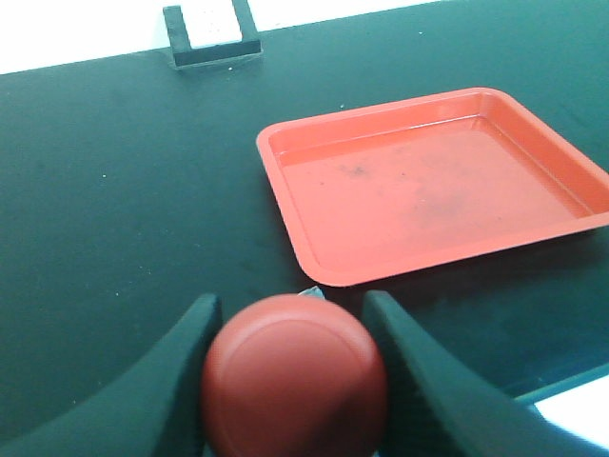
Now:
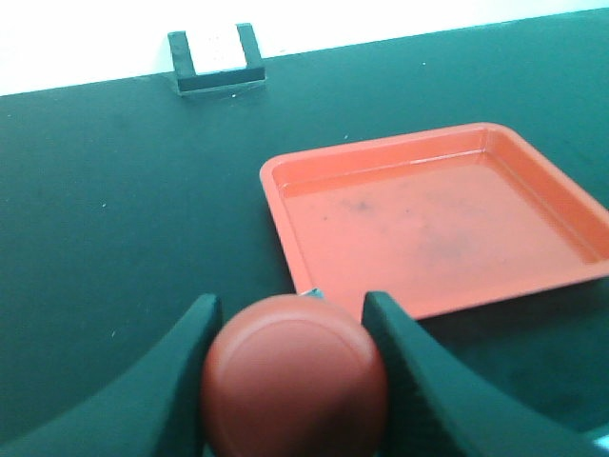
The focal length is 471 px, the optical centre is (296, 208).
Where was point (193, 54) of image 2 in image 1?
[188, 28]
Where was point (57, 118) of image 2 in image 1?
[55, 95]
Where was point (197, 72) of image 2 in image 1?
[192, 46]
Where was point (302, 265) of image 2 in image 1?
[299, 225]
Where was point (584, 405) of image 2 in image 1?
[576, 350]
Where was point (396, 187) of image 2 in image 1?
[392, 152]
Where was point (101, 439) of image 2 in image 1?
on the gripper
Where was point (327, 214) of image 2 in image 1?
[324, 179]
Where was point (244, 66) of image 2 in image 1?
[239, 39]
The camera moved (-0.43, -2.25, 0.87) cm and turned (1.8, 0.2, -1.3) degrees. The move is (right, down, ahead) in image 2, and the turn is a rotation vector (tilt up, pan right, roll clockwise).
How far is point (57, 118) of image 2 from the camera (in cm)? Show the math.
In image 1: (55, 95)
Lens distortion: small
Without the rotation = (55, 95) rotated by (-1.8, -0.2, 1.3) degrees = (57, 105)
Disparity in y = 105 - 118 = -13 px
Pixels from centre = 105 - 208 = -103 px
Depth = (focal length * move down - pixels from centre * move ahead) / disparity = (471 * (-2.25) - (-103) * 0.87) / (-13) = (-1059.75 - (-89.61)) / (-13) = -970.14 / (-13) = 74.6 cm
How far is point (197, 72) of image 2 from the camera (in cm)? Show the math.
In image 1: (192, 46)
Lens distortion: small
Without the rotation = (192, 46) rotated by (-1.8, -0.2, 1.3) degrees = (195, 60)
Disparity in y = 60 - 72 = -12 px
Pixels from centre = 60 - 208 = -148 px
Depth = (focal length * move down - pixels from centre * move ahead) / disparity = (471 * (-2.25) - (-148) * 0.87) / (-12) = (-1059.75 - (-128.76)) / (-12) = -930.99 / (-12) = 77.6 cm
